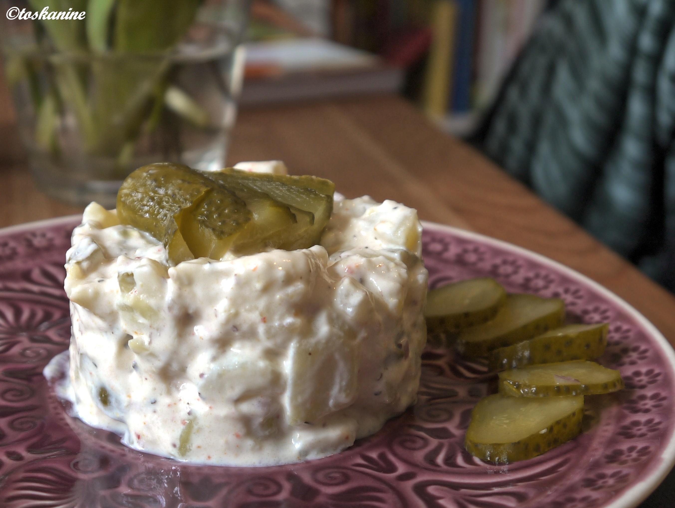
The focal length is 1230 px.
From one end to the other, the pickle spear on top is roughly 4.8 centimeters.
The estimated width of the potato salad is 8.1 centimeters.
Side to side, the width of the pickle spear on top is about 2.0 centimeters.
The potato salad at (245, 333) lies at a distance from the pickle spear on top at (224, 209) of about 2.9 centimeters.
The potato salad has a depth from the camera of 25.9 centimeters.
